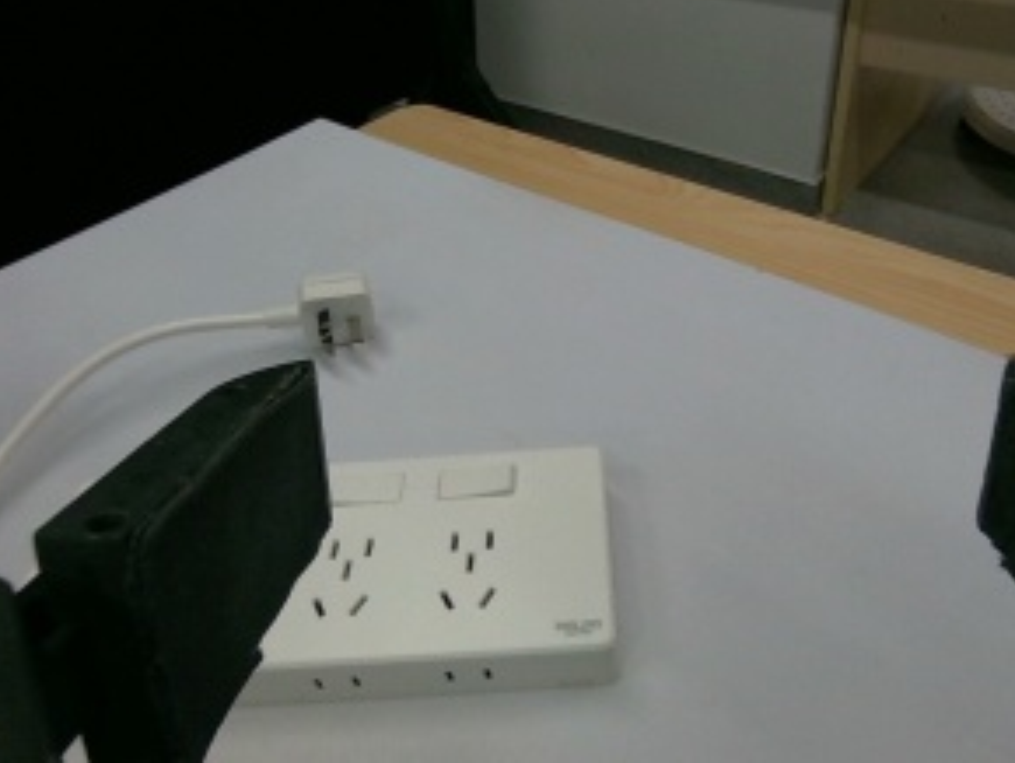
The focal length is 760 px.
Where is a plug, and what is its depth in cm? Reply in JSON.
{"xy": [334, 292], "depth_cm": 37.7}
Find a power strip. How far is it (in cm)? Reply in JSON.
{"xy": [453, 596], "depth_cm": 25.5}
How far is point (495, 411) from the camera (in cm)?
35.5
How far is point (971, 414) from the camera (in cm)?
33.3
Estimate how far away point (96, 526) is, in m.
0.061
